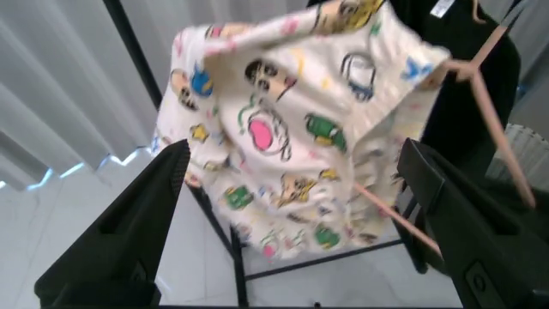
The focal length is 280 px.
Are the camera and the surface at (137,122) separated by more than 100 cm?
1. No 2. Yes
2. Yes
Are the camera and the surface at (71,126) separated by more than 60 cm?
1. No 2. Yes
2. Yes
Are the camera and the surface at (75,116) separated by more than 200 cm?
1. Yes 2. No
2. No
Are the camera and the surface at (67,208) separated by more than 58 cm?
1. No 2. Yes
2. Yes
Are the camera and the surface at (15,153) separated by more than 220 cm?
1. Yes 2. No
2. No
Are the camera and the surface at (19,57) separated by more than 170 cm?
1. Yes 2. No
2. No
